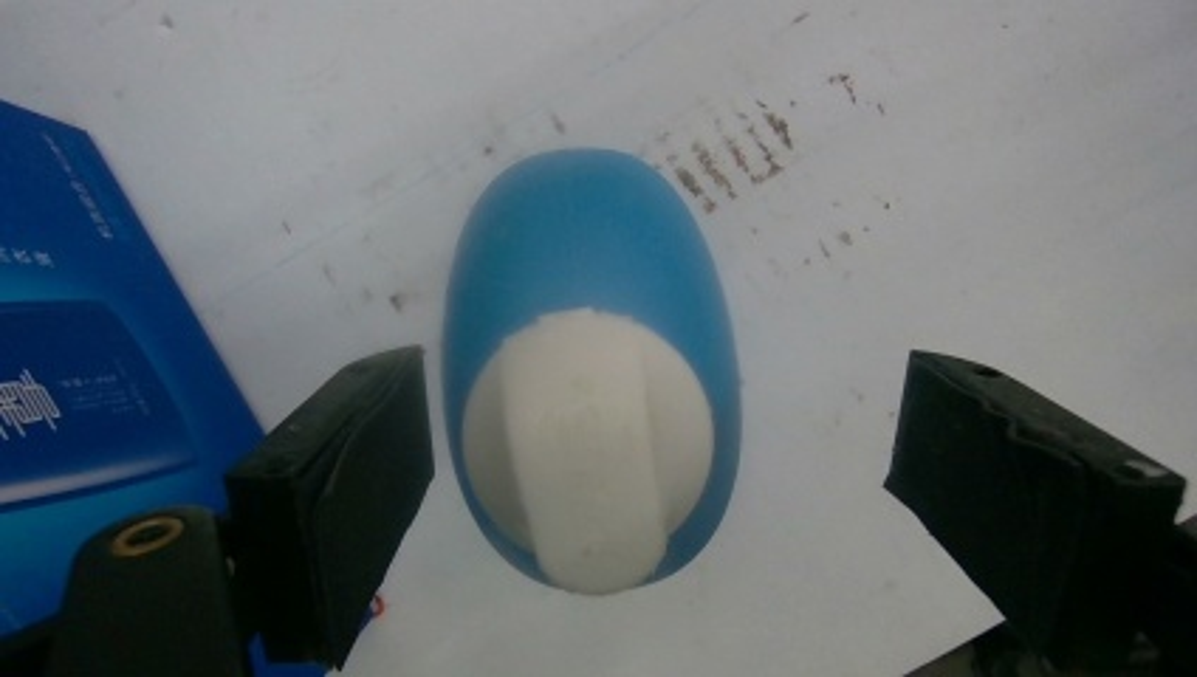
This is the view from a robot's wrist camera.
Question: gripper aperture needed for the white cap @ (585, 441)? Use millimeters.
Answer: 32 millimetres

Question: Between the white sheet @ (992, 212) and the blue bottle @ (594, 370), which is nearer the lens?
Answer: the blue bottle

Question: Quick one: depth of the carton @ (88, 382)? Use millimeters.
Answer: 194 millimetres

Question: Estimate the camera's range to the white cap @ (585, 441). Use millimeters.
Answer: 70 millimetres

